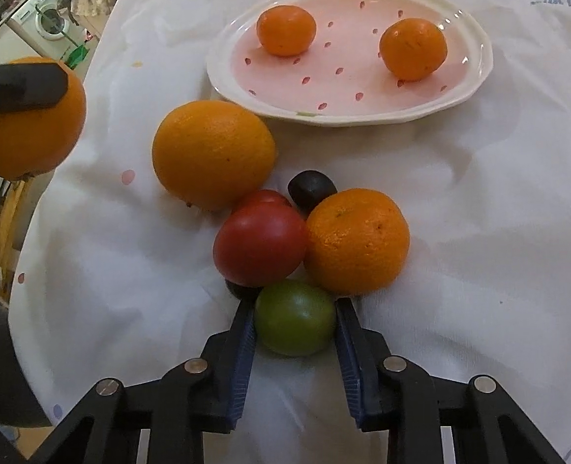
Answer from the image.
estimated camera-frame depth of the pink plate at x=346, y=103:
17cm
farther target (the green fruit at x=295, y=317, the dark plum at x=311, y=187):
the dark plum
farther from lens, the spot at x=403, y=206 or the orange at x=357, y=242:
the spot at x=403, y=206
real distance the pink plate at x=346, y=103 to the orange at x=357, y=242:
11cm
